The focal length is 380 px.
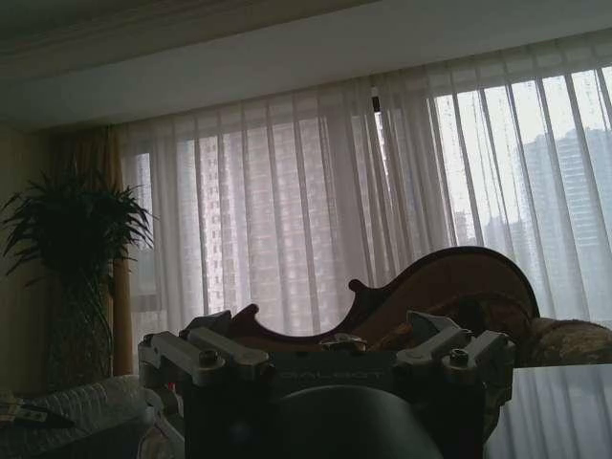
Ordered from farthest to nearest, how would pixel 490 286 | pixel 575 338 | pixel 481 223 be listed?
pixel 481 223
pixel 490 286
pixel 575 338

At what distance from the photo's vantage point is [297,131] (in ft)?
8.65

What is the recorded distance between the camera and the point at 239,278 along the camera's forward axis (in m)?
2.57

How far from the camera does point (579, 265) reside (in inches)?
86.24

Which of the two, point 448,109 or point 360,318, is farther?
point 448,109

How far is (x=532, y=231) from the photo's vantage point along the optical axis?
7.461 ft

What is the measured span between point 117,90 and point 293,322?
1.81 m

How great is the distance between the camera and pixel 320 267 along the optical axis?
2.48 meters

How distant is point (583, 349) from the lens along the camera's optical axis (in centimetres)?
108.3

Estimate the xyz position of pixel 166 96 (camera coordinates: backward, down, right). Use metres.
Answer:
(-2.400, -0.876, -0.872)

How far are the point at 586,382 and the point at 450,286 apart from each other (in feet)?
4.08

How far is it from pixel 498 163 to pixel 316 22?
1427 millimetres

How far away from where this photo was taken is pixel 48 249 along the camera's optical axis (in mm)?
1945

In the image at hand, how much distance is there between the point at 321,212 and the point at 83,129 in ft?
6.26

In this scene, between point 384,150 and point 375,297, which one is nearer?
point 375,297

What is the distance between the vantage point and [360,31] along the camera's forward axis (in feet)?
6.31

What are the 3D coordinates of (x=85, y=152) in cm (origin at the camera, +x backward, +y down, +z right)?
(-278.1, -59.5, -162.1)

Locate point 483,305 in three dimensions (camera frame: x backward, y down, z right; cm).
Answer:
(-147.0, 29.0, 71.3)

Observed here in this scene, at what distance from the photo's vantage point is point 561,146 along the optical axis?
2308 mm

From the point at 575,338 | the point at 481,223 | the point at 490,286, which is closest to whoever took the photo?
the point at 575,338

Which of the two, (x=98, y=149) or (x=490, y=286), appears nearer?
(x=490, y=286)

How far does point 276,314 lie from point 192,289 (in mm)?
636

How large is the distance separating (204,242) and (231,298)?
1.474 ft
